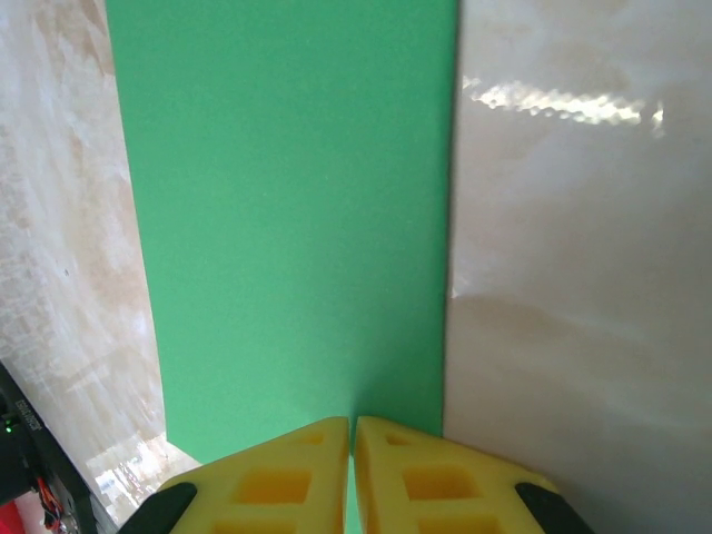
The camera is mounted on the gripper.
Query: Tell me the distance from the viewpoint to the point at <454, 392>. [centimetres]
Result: 7.3
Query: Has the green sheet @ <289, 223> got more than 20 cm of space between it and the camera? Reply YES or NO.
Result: NO.
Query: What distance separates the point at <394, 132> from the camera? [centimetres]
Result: 6.7
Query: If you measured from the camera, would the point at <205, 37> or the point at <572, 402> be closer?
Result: point at <572, 402>
